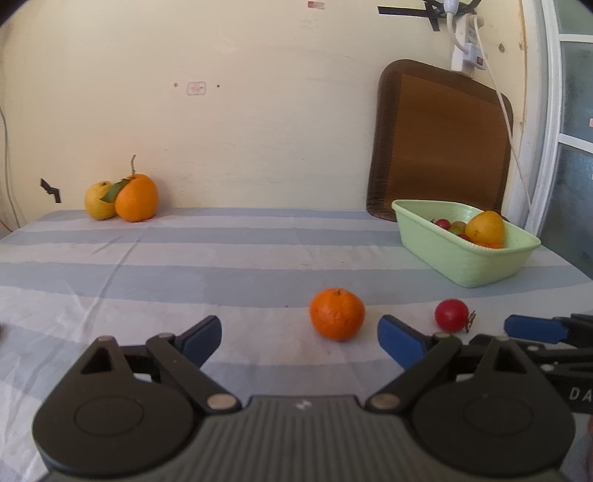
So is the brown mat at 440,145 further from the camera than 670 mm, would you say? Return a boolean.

false

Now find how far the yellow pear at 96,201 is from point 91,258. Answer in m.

approx 0.159 m

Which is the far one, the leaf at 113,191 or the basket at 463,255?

The leaf, by depth.

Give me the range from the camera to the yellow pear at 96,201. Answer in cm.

36.1 cm or so.

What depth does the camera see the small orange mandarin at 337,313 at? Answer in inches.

About 7.1 in from the camera.

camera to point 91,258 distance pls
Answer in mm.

Roughly 265 mm from the viewpoint.

